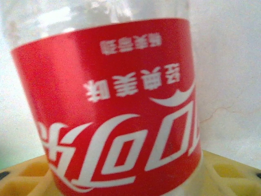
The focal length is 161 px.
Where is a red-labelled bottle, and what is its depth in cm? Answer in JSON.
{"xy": [114, 110], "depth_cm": 3.8}
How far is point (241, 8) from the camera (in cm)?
8.1
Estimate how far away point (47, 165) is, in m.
0.072
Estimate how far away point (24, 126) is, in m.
0.111
